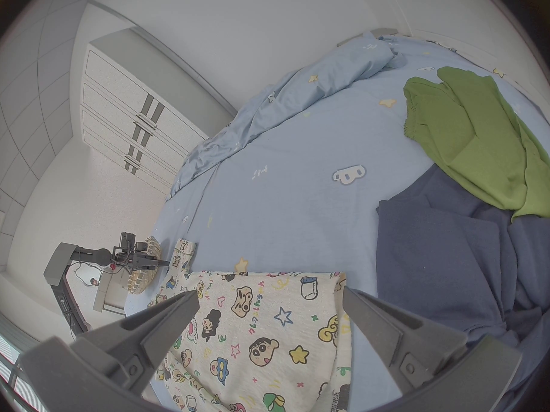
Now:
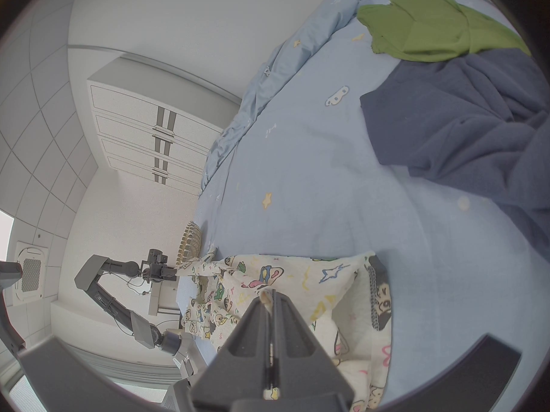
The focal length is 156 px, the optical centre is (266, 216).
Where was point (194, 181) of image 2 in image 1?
[165, 180]
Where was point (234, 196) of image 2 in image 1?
[204, 233]
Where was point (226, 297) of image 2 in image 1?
[185, 350]
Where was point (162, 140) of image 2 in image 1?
[142, 130]
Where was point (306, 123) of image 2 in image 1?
[304, 191]
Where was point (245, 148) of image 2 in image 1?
[226, 177]
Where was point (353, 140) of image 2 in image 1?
[356, 252]
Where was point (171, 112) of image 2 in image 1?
[159, 104]
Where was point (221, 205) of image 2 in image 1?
[188, 233]
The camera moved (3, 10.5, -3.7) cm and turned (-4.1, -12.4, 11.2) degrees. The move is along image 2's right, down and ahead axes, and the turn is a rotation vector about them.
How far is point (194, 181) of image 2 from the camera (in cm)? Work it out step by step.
Match in image 1: (165, 180)
Lens distortion: too large to triangulate
Depth ≈ 213.7 cm
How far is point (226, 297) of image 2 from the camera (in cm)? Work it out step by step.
Match in image 1: (185, 350)
Lens distortion: too large to triangulate
Depth ≈ 32.2 cm
